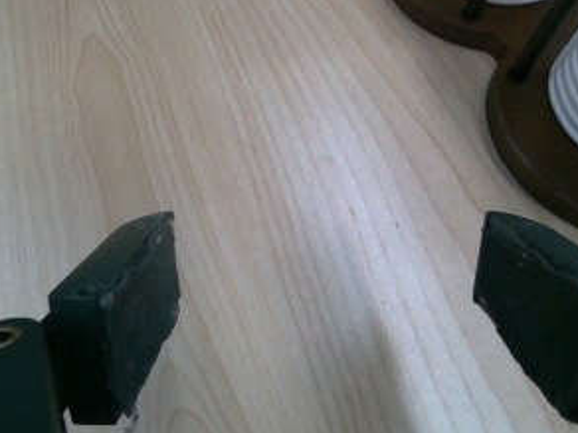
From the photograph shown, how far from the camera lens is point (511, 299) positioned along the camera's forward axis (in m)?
0.085

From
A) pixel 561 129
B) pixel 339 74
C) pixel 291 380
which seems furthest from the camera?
pixel 339 74

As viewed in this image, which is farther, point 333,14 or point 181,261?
point 333,14

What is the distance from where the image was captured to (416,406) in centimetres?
14.0

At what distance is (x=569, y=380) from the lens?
70mm

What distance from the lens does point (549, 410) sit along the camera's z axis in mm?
139

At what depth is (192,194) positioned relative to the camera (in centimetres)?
17.1

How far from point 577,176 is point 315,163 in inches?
3.89

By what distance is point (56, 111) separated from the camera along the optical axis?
0.188 meters

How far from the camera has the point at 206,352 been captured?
0.483 ft

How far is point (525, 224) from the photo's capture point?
8.7 centimetres

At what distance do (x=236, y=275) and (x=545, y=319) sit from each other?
10.5 cm

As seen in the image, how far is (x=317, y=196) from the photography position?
170 mm

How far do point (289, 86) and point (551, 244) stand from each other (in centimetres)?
13.8

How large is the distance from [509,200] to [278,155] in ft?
0.308

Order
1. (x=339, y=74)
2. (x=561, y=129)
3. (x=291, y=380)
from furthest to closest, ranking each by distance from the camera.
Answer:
(x=339, y=74), (x=561, y=129), (x=291, y=380)

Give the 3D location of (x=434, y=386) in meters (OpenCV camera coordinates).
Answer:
(0.048, 0.056, 0.142)

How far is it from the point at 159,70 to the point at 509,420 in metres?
0.195

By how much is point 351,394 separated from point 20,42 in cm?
21.5

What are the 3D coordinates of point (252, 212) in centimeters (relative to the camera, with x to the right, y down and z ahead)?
(-1.4, -0.2, 16.8)

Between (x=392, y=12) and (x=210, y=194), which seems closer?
(x=210, y=194)

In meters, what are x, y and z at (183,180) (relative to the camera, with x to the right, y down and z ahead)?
(-0.043, -0.014, 0.174)

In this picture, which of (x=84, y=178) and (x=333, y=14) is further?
(x=333, y=14)
